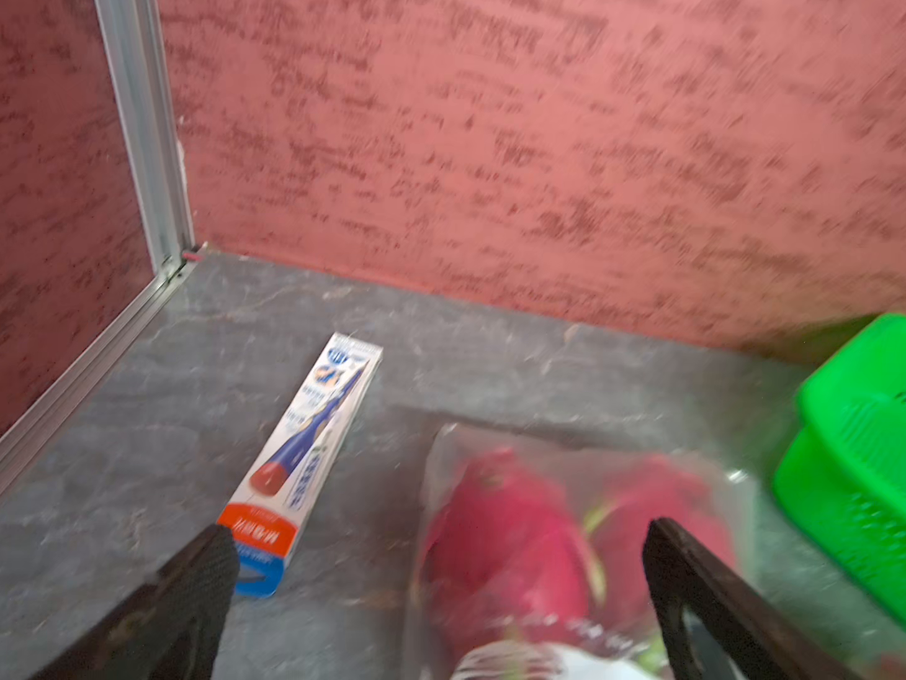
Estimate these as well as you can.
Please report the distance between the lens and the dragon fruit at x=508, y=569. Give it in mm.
Somewhere near 194 mm.
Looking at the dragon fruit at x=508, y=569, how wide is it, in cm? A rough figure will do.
9 cm wide.
